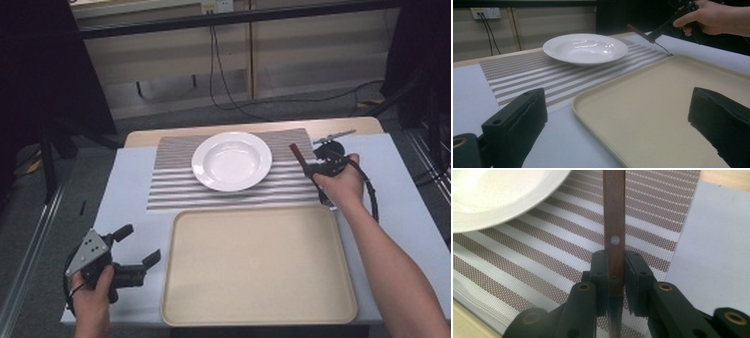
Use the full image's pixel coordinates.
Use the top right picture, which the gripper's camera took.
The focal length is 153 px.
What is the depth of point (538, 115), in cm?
8.0
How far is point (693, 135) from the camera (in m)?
0.206
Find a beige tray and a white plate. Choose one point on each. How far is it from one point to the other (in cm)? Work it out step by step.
Beige tray: pixel (663, 101), depth ~ 26.4 cm
White plate: pixel (584, 48), depth ~ 44.6 cm
Difference across the image ~ 20.8 cm
Depth difference = 44.6 - 26.4 = 18.2 cm
Straight-line distance = sqrt(difference across the image**2 + depth difference**2) = sqrt(20.8**2 + 18.2**2) = 27.6 cm
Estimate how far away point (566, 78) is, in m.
0.314
